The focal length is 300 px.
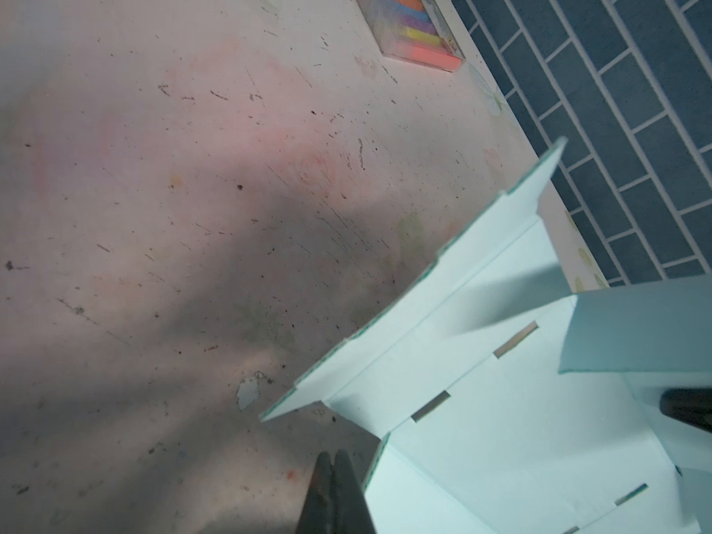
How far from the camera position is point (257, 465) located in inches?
4.92

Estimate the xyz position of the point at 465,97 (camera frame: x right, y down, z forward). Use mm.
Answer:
(140, -203, 422)

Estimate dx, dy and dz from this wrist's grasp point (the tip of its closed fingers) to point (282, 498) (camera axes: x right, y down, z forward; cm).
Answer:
(-2.5, 4.0, 3.7)

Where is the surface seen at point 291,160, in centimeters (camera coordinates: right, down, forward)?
(-4.4, -6.6, 20.4)

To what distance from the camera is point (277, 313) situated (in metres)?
0.16

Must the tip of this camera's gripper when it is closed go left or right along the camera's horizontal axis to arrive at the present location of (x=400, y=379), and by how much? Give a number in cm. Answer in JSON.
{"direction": "right", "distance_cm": 2.7}

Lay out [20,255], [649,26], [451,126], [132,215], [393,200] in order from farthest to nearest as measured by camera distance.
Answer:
[649,26], [451,126], [393,200], [132,215], [20,255]

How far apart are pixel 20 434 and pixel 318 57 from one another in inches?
11.39

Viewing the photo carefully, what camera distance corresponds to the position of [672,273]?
1.635 feet

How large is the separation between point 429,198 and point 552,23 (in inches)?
16.85

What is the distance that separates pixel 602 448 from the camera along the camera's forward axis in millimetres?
161

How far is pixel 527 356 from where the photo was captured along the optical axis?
0.13 m

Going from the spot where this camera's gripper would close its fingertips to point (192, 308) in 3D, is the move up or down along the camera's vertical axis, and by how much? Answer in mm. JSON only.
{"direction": "up", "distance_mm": 40}

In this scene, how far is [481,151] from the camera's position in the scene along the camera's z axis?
391 millimetres

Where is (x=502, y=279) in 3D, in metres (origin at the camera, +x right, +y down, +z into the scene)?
(0.054, 0.005, 0.116)

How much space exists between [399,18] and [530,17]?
1.022 ft

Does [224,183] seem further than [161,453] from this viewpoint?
Yes

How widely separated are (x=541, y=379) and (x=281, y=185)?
171 millimetres

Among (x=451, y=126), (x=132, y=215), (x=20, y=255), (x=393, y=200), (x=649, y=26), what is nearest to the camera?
(x=20, y=255)

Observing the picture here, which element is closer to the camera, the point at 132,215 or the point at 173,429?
the point at 173,429

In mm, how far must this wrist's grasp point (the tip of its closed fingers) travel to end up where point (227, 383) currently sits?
66

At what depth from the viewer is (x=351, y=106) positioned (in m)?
0.27

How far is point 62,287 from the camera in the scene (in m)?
0.11

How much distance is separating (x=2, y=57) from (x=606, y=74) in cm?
64.9

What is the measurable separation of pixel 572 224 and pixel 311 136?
1.483 ft

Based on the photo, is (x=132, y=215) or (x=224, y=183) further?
(x=224, y=183)

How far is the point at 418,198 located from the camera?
0.28 meters
